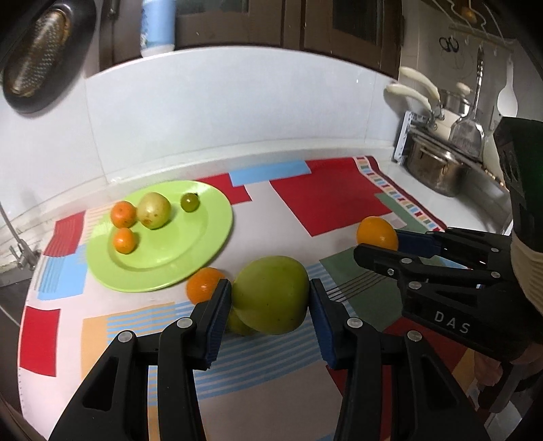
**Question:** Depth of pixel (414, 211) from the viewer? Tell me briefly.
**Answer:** Pixel (414, 211) sits about 328 millimetres away.

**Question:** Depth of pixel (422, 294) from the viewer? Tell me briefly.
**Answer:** Pixel (422, 294) sits about 75 millimetres away.

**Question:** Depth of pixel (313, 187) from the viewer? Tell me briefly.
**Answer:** Pixel (313, 187) sits about 359 millimetres away.

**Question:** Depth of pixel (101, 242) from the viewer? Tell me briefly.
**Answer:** Pixel (101, 242) sits about 223 millimetres away.

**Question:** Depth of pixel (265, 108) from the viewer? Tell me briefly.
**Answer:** Pixel (265, 108) sits about 330 millimetres away.

